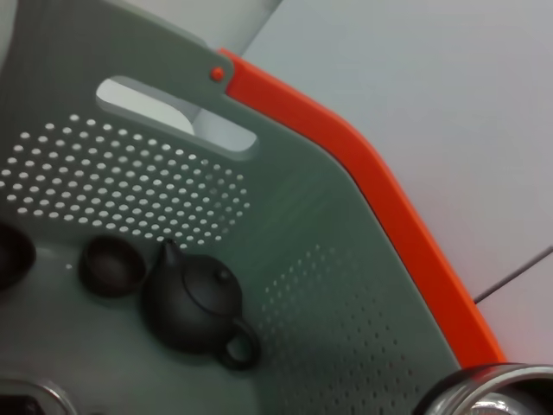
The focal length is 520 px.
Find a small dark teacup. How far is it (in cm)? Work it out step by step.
Location: (113, 264)
Edges: (84, 248), (138, 288)
Size in the image = sqrt((138 - 84)^2 + (288 - 248)^2) = 67 px
Physical size ≈ 4.6 cm
Depth = focal length * physical size / size in the image = 520 * 4.6 / 67 = 35.7 cm
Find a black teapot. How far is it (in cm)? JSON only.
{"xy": [194, 303], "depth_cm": 36.3}
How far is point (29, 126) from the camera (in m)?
0.293
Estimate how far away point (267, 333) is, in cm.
40.3
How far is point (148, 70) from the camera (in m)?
0.287
